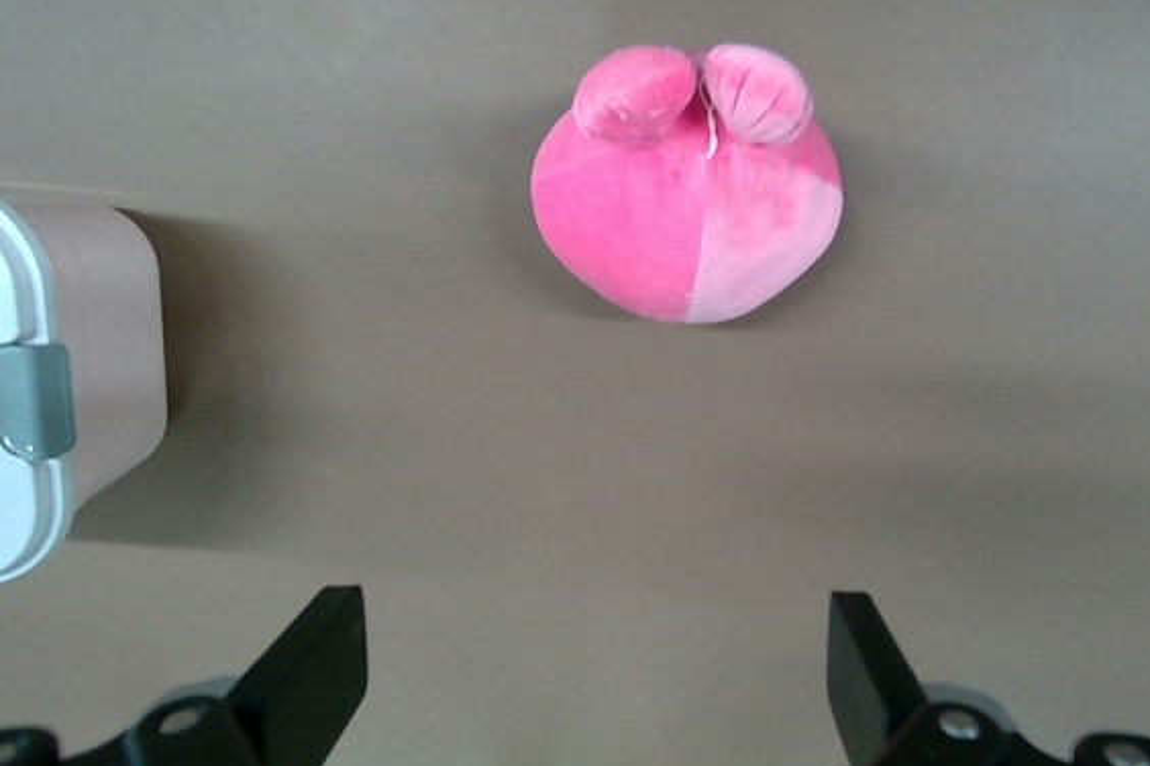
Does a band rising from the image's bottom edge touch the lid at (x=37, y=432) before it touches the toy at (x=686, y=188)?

yes

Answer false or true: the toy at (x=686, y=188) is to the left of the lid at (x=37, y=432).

false

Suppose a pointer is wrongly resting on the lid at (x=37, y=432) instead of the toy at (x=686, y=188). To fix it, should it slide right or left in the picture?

right

